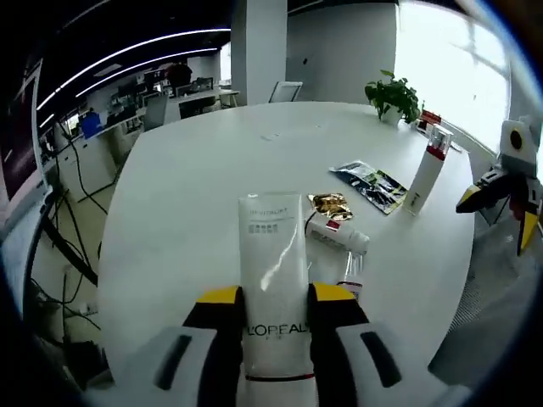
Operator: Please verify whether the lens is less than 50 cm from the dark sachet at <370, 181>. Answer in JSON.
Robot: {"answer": true}
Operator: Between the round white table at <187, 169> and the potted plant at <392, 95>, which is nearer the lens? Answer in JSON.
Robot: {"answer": "round white table"}
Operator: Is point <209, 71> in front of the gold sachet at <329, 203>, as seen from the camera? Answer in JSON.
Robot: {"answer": false}
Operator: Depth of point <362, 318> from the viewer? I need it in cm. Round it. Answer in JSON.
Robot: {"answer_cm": 6}
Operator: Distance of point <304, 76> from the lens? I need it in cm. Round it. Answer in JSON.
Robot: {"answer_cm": 280}
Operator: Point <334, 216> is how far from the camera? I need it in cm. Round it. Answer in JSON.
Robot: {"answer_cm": 26}
